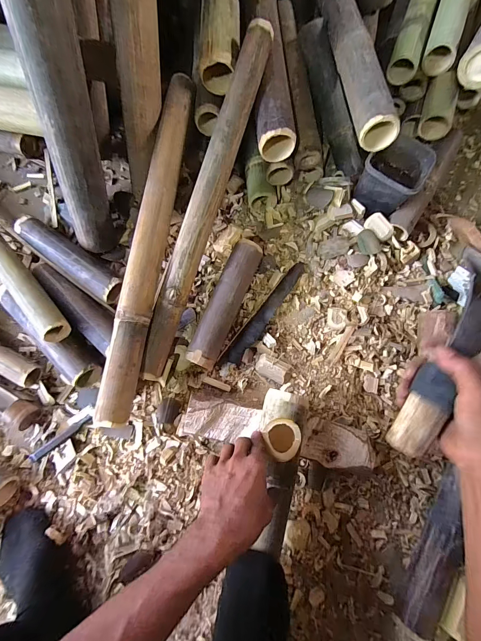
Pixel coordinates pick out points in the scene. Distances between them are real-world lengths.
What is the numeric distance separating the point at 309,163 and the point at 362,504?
0.66m

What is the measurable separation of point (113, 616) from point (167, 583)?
52mm

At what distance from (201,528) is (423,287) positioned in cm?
58.6

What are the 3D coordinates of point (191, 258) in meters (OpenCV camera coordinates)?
(-0.087, -0.112, 0.542)

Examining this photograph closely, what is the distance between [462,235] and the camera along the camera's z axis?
652 millimetres

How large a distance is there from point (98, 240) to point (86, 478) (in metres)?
0.45

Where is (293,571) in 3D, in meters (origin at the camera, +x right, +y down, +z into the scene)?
(0.090, 0.421, 0.506)

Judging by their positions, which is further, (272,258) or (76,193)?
(272,258)

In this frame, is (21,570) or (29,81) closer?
(29,81)

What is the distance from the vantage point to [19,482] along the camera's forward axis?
21.39 inches

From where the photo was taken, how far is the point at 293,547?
1.689ft

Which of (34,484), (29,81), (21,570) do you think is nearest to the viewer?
(29,81)

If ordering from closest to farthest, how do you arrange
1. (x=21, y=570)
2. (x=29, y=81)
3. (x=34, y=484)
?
(x=29, y=81)
(x=21, y=570)
(x=34, y=484)

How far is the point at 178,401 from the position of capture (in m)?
0.57

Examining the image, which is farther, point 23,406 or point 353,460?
point 23,406

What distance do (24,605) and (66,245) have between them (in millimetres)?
597

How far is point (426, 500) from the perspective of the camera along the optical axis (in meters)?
0.53

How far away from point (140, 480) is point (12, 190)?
0.71 m

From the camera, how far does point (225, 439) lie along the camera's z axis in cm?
53.0

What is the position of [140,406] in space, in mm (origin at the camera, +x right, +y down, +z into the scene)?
(-189, 162, 570)

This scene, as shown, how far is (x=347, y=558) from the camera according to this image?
20.09 inches

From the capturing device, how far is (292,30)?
0.62 meters

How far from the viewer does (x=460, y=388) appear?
0.32 metres
